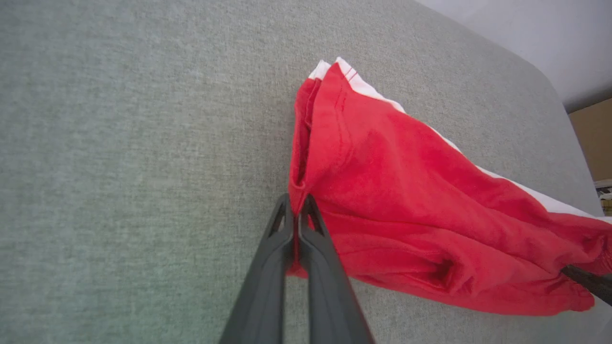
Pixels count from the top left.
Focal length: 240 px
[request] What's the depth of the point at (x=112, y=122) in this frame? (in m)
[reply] I'd say 0.113 m.
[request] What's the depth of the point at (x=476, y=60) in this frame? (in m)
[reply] I'd say 0.293 m.
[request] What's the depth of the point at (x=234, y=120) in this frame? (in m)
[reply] I'd say 0.135 m.
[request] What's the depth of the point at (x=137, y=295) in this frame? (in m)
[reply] I'd say 0.100 m.
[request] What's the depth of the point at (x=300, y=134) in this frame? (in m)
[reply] I'd say 0.139 m.
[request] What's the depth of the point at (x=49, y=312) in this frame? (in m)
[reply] I'd say 0.088 m.
